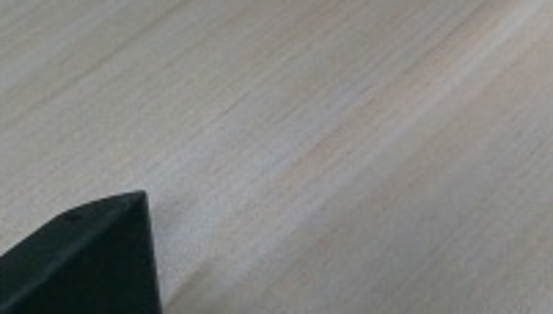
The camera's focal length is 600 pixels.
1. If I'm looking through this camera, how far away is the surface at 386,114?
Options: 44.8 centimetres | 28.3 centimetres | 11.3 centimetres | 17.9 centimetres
11.3 centimetres
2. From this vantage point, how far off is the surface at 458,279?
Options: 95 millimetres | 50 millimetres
95 millimetres
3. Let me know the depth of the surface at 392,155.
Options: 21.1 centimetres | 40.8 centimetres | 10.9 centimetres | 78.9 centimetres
10.9 centimetres
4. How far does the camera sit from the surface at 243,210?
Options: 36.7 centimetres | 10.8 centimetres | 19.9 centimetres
10.8 centimetres
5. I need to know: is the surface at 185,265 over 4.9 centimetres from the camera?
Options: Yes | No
Yes
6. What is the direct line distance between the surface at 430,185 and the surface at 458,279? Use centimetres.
1.8 centimetres
